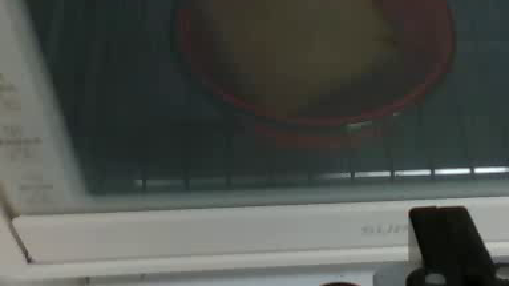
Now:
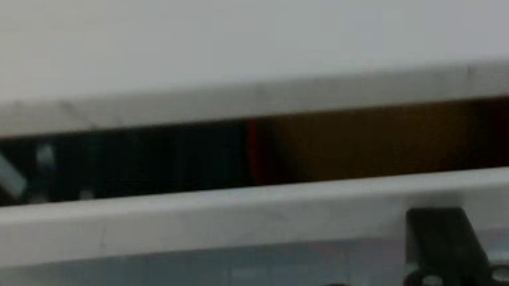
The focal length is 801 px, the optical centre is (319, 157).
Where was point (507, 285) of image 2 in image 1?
on the gripper
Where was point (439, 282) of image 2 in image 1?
on the gripper
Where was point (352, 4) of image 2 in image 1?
out of view
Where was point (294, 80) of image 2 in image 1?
out of view
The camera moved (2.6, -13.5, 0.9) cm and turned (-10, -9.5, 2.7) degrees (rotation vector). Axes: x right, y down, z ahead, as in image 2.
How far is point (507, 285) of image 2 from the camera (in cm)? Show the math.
Match in image 1: it moves with the camera, so can't triangulate
Estimated depth ~ 14.8 cm
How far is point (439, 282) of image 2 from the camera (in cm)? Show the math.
Match in image 1: it moves with the camera, so can't triangulate
Estimated depth ~ 14.7 cm
